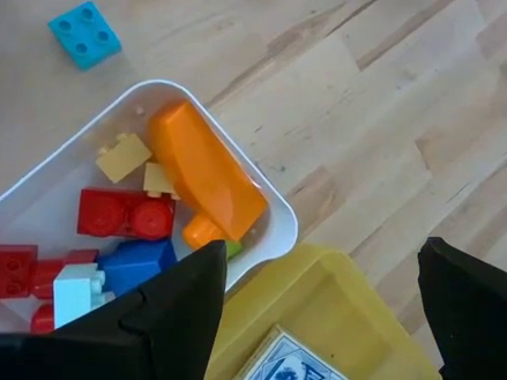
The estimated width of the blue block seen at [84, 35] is three centimetres.
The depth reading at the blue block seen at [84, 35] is twenty-four centimetres.
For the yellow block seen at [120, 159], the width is two centimetres.
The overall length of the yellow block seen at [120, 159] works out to three centimetres.
